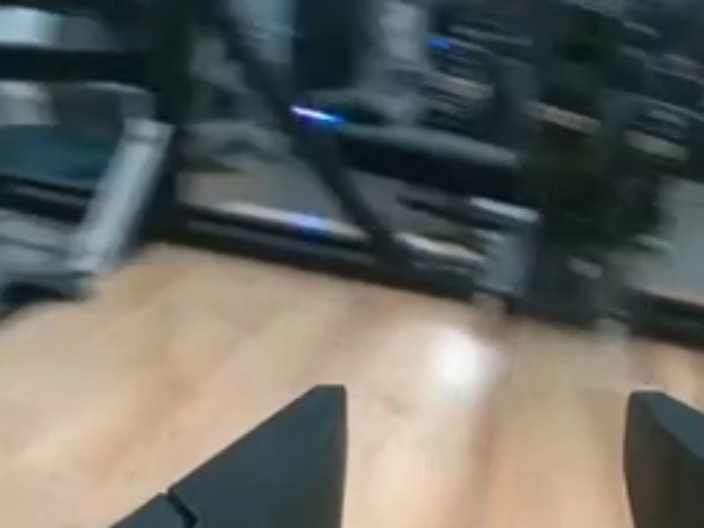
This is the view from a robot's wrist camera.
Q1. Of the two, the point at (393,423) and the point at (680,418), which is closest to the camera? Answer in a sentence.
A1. Of the point at (393,423) and the point at (680,418), nearest the camera position is the point at (680,418).

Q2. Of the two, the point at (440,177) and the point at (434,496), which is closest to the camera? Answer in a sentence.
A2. Of the point at (440,177) and the point at (434,496), nearest the camera position is the point at (434,496).

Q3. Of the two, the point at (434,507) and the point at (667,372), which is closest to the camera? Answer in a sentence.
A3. Of the point at (434,507) and the point at (667,372), nearest the camera position is the point at (434,507).

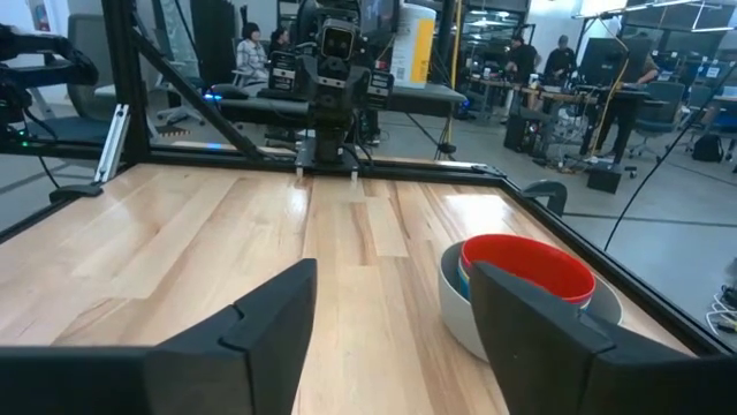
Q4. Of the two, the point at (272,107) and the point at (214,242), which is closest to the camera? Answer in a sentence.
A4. Of the point at (272,107) and the point at (214,242), nearest the camera position is the point at (214,242).

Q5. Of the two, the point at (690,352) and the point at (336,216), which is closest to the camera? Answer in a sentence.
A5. Of the point at (690,352) and the point at (336,216), nearest the camera position is the point at (690,352).

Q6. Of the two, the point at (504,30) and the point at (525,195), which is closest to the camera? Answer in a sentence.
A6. Of the point at (504,30) and the point at (525,195), nearest the camera position is the point at (525,195).

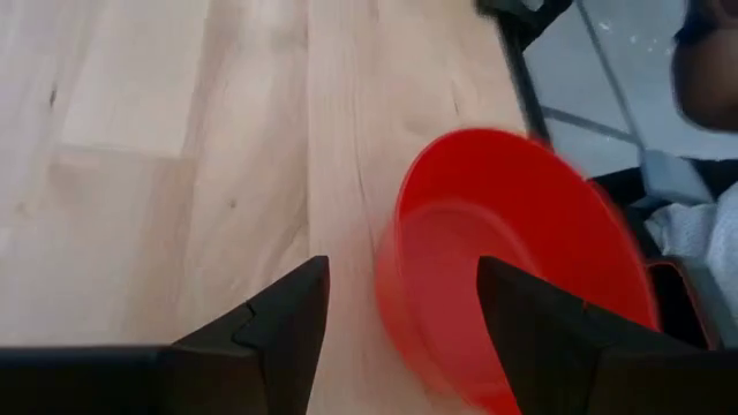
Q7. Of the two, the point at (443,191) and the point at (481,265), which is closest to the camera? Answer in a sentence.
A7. Of the point at (443,191) and the point at (481,265), nearest the camera position is the point at (481,265).

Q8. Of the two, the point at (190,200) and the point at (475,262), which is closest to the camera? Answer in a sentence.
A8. Of the point at (190,200) and the point at (475,262), nearest the camera position is the point at (190,200).

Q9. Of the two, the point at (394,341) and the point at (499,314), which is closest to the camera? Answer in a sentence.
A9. Of the point at (394,341) and the point at (499,314), nearest the camera position is the point at (499,314).

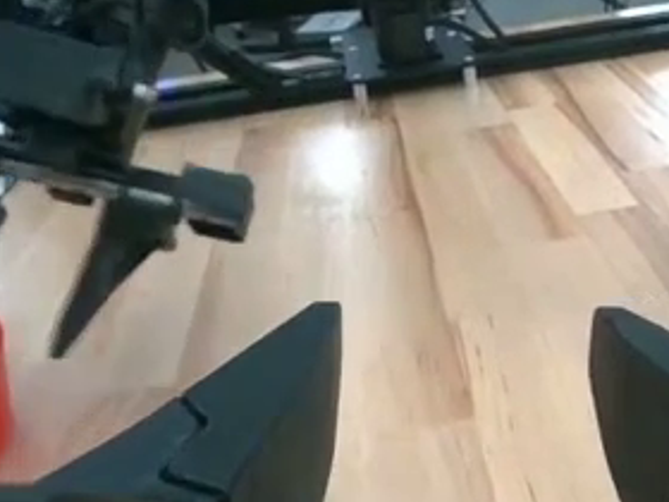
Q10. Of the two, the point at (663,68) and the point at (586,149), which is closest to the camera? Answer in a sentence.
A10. Of the point at (663,68) and the point at (586,149), nearest the camera position is the point at (586,149).

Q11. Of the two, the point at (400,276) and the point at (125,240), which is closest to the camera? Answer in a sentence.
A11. Of the point at (400,276) and the point at (125,240), nearest the camera position is the point at (125,240).

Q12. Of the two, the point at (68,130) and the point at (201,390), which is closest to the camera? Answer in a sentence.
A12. Of the point at (68,130) and the point at (201,390), nearest the camera position is the point at (201,390).

